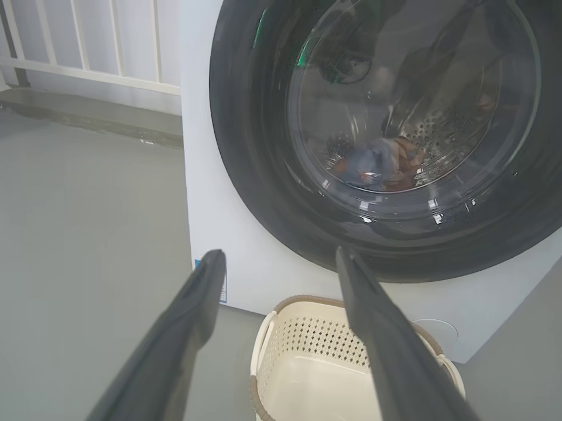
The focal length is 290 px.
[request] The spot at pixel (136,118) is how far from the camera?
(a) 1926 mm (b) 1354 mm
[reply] b
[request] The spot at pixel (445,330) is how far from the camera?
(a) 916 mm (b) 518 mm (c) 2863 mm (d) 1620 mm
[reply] b
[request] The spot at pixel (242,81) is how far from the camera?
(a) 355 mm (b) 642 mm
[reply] a
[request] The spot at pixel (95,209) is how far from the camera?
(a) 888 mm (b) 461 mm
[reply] a
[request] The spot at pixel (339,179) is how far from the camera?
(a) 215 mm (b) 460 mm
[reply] b
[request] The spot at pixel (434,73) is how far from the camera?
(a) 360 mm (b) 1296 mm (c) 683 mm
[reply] a
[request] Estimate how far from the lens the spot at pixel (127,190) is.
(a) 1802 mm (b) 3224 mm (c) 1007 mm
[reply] c
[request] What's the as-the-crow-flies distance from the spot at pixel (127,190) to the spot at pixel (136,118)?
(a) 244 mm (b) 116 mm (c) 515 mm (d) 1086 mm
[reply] c
